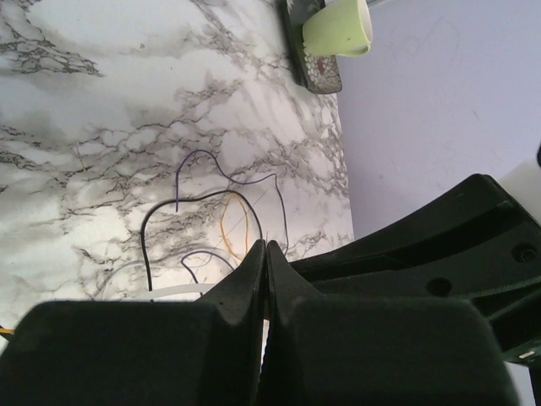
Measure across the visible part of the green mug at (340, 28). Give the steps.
Actual span ~ 12.0 cm
Opposite edges: (303, 28), (371, 28)
Span in the image = 371 - 303 = 68 px
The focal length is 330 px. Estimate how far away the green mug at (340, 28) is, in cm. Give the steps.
Depth = focal length * actual span / span in the image = 330 * 12.0 / 68 = 58.2 cm
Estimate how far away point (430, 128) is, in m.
0.71
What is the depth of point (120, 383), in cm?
2.9
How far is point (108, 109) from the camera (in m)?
0.26
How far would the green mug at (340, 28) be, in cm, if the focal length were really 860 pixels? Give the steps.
Depth = focal length * actual span / span in the image = 860 * 12.0 / 68 = 151.8 cm
